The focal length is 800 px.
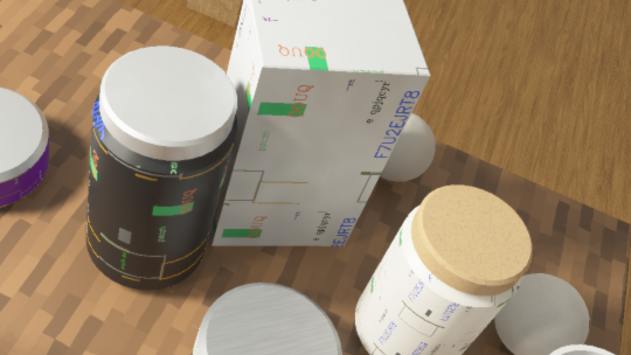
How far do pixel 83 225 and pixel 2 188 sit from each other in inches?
2.27

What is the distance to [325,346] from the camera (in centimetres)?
47.1

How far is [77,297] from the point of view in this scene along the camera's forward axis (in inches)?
19.16

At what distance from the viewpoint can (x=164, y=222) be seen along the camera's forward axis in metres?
0.439

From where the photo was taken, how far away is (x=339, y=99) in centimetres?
43.7

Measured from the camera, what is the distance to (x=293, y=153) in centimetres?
46.8

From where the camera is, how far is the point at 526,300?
20.12 inches

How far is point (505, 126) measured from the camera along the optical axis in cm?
177.1

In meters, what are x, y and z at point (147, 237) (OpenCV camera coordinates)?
(-0.095, 0.034, 0.449)

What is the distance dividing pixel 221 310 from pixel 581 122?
153.1 centimetres

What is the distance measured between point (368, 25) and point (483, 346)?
231mm

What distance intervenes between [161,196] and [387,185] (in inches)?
9.08

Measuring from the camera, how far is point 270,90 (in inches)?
16.58

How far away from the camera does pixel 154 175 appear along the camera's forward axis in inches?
15.96

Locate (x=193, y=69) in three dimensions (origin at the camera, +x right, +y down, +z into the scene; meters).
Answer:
(-0.066, -0.058, 0.427)

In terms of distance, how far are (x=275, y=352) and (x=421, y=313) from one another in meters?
0.085

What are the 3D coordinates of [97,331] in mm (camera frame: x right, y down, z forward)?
(-131, 93, 477)
